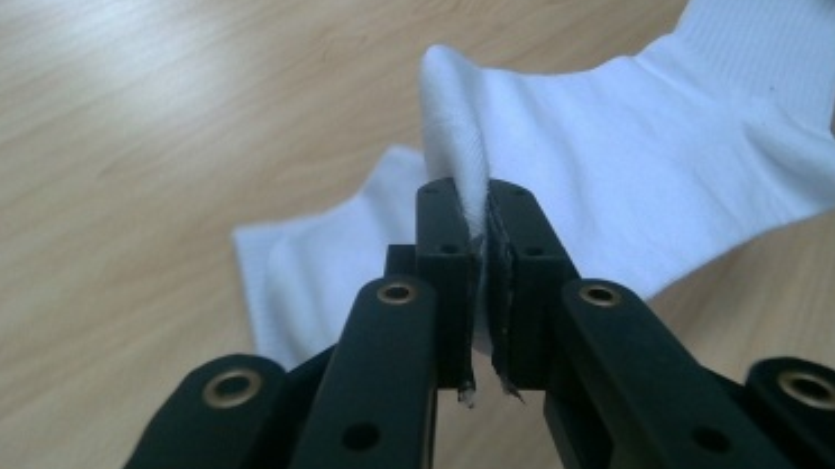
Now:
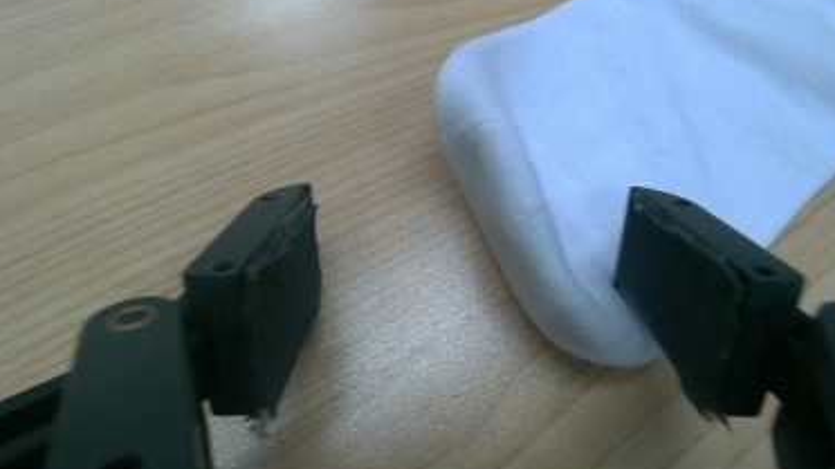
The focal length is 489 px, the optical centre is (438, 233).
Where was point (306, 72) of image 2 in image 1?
[73, 338]
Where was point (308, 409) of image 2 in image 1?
out of view
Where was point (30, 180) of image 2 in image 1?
out of view
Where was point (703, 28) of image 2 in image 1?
[359, 241]
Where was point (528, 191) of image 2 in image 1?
moved
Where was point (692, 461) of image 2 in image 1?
out of view
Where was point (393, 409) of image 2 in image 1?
out of view
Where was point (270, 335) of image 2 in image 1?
on the gripper
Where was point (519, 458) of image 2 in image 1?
out of view
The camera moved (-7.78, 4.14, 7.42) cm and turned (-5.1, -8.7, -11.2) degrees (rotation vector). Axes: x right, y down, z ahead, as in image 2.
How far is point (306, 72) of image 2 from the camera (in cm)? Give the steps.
Same point in image 1: (73, 338)
Lens distortion: small
Without the rotation = (73, 338) rotated by (5.1, 8.7, 11.2) degrees = (172, 227)
Shift in y = 227 - 72 = 155 px
Pixels from centre = 227 - 233 = -6 px
Depth = (focal length × move down - pixels from centre × move ahead) / shift = (489 × 4.14 - (-6) × 7.42) / 155 = (2024.46 - (-44.52)) / 155 = 2068.98 / 155 = 13.3 cm
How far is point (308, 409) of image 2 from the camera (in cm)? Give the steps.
Same point in image 1: out of view, so can't triangulate
Estimated depth ≈ 9.4 cm
